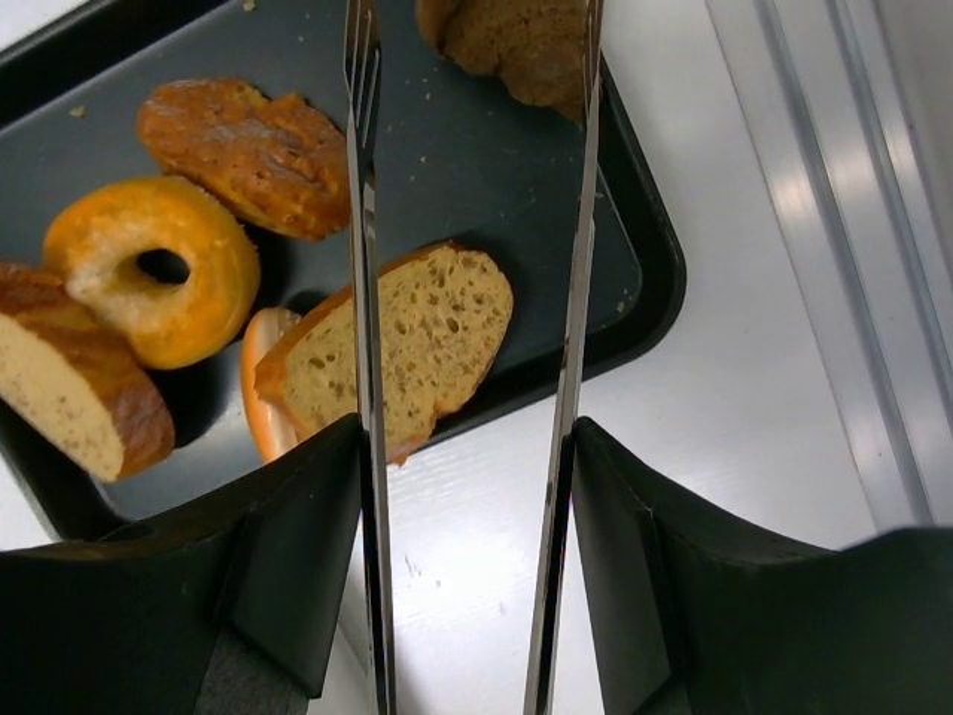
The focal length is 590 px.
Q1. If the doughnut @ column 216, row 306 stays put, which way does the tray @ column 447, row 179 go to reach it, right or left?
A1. Left

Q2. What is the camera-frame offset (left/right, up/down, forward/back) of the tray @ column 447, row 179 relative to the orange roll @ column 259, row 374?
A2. Right 2.8 in / up 3.6 in / forward 1.7 in

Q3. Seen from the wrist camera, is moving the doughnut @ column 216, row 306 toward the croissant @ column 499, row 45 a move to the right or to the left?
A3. Right

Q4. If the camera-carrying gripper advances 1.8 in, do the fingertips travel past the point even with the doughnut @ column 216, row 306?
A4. No

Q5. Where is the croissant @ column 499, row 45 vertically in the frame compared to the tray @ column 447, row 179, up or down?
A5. Up

